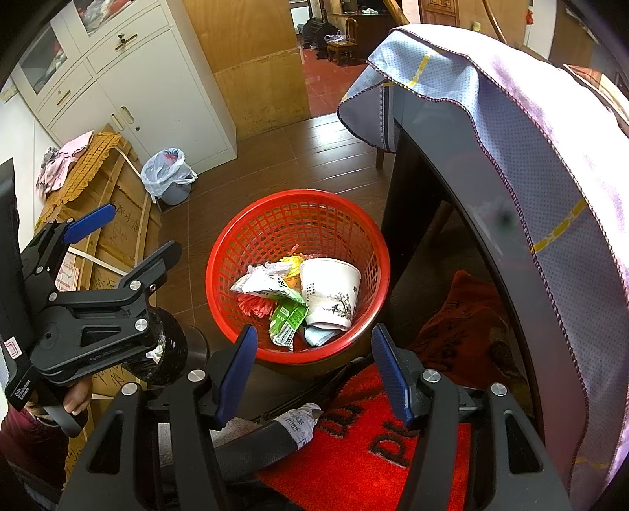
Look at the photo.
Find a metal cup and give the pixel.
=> not in frame
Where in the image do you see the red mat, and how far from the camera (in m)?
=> (354, 451), 0.178 meters
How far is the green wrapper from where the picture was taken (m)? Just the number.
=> 0.291
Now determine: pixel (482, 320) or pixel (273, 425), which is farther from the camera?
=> pixel (482, 320)
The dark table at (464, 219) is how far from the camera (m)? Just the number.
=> 0.180
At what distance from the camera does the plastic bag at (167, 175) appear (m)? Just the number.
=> 0.892
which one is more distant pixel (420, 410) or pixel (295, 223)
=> pixel (295, 223)
